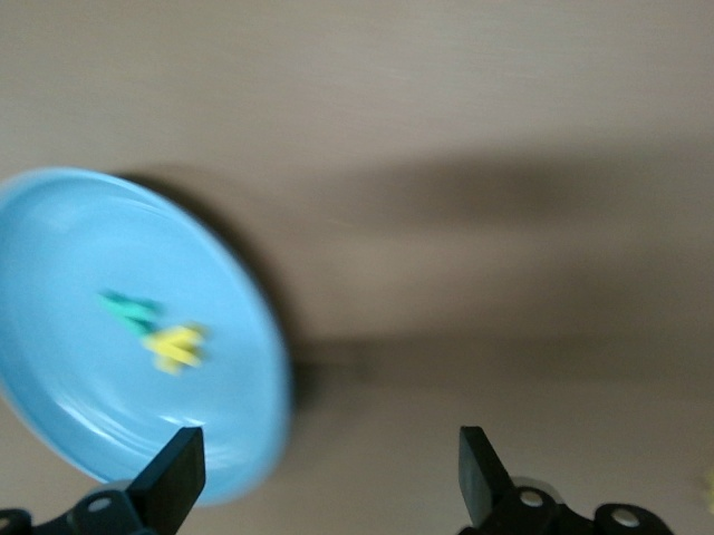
Which one is more in the foreground, point (383, 502) or point (171, 100)?
Point (171, 100) is the nearer one.

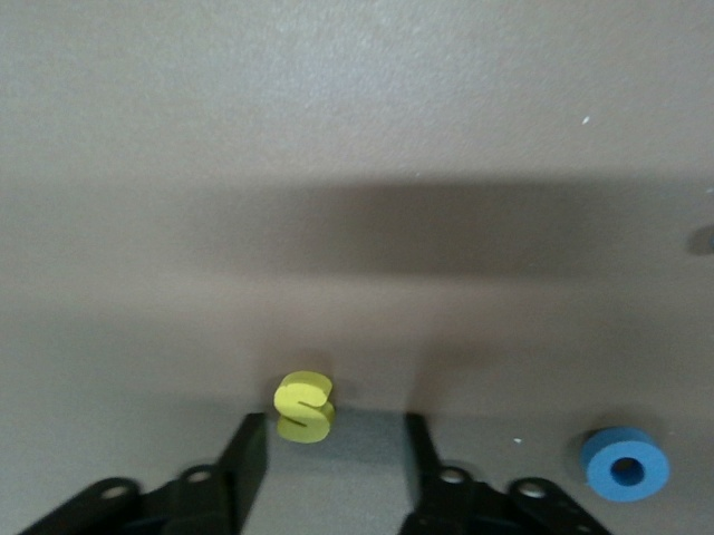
Which one is more in the foreground, point (204, 482) or point (493, 380)?
Point (204, 482) is the nearer one.

